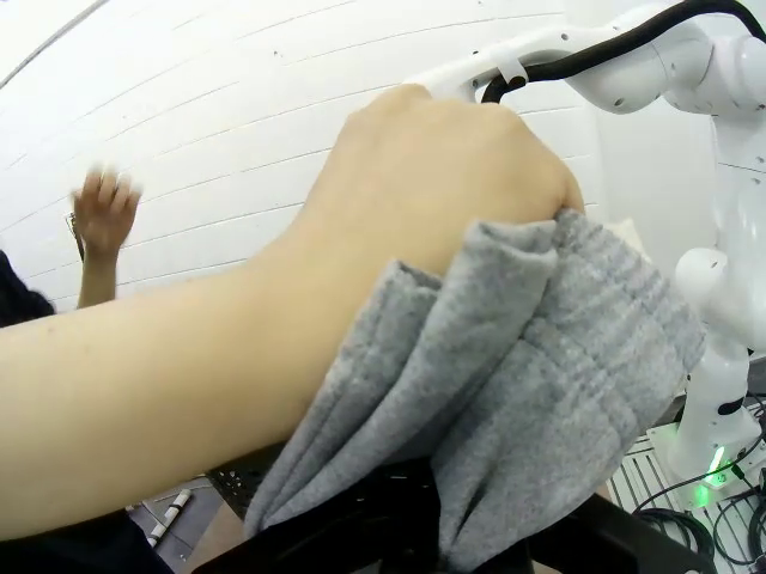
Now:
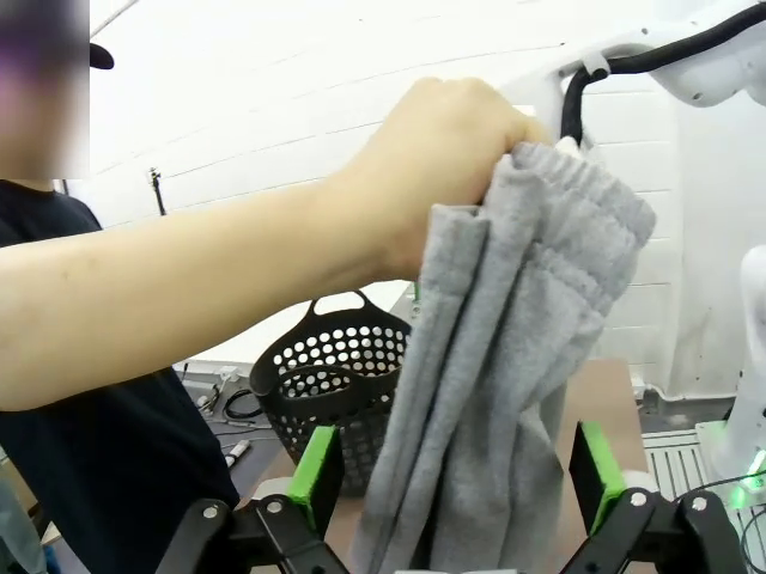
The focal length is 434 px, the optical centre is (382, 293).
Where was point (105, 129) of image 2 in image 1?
[25, 175]
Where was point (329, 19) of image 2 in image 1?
[245, 53]
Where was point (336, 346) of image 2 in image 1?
hidden
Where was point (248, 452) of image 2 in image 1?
[191, 501]
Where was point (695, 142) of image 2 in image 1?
[617, 153]
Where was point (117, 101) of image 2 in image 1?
[37, 144]
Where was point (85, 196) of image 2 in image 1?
[8, 245]
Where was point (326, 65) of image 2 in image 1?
[242, 100]
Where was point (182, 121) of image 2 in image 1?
[100, 164]
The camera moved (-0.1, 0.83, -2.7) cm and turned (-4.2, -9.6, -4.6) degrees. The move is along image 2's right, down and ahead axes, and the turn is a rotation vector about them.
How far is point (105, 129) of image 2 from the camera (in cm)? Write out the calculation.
In image 1: (25, 175)
Lens distortion: too large to triangulate
Depth ≈ 221.3 cm
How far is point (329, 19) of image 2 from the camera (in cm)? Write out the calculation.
In image 1: (245, 53)
Lens distortion: too large to triangulate
Depth ≈ 163.3 cm
